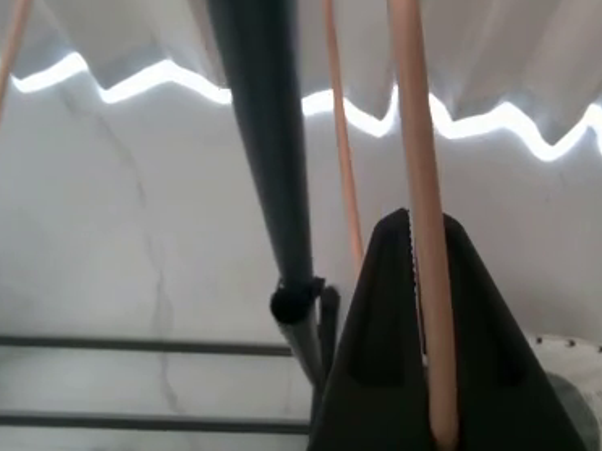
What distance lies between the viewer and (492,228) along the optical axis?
1092mm

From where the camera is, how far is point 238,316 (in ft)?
3.581

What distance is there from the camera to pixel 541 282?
1064mm

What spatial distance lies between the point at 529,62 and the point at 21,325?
1114 mm

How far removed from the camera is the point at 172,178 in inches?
45.57

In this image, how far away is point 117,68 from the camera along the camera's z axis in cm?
115.8

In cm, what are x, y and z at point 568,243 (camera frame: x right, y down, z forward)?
(58.1, 3.8, 107.4)

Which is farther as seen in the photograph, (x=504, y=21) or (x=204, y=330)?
(x=204, y=330)

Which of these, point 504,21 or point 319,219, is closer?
point 504,21

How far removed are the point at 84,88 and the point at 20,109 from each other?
14.2 centimetres

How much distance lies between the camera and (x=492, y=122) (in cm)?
111.0

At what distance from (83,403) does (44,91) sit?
0.665 metres

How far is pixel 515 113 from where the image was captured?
1.096 meters

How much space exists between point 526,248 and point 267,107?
1045mm

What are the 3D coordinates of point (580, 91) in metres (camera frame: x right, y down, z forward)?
(0.545, -0.264, 0.966)

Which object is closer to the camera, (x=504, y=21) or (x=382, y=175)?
(x=504, y=21)

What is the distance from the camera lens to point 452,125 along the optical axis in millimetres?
1118

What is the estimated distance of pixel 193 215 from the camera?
1140 millimetres

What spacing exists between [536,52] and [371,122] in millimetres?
371

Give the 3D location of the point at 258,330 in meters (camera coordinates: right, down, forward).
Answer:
(-0.084, 0.214, 1.082)
